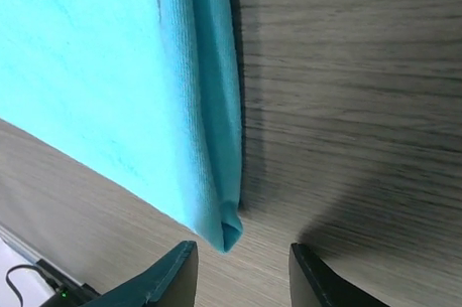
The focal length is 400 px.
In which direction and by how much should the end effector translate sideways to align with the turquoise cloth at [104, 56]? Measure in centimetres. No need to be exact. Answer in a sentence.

Centering the tool tip on the turquoise cloth at [104, 56] calls for a sideways translation of 5cm to the left.

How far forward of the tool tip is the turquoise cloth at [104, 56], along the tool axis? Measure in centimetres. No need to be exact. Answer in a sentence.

The along-axis distance from the fingertips to the turquoise cloth at [104, 56] works out to 4cm.

